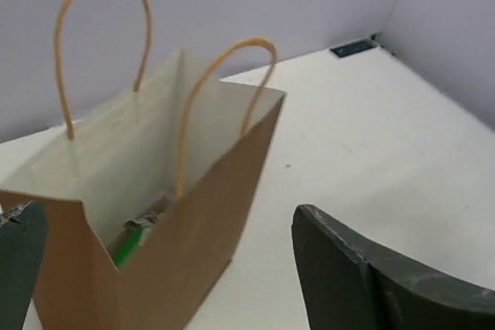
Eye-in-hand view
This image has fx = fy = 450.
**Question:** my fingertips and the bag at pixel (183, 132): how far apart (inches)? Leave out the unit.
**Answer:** 12.0

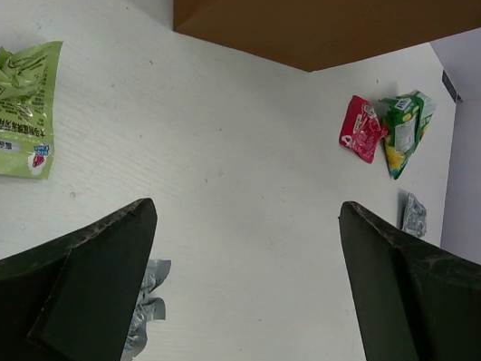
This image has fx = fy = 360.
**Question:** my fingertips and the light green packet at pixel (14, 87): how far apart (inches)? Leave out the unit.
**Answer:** 6.9

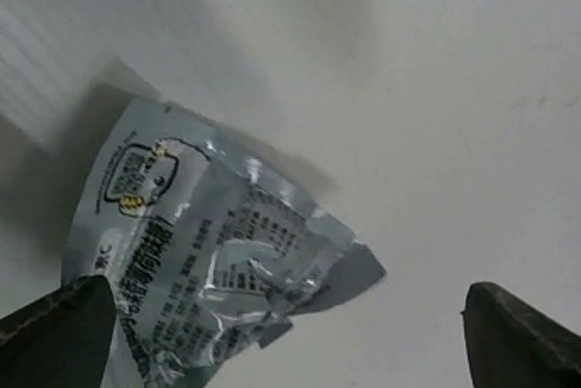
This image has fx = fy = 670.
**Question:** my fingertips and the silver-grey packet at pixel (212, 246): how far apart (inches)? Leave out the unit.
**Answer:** 0.9

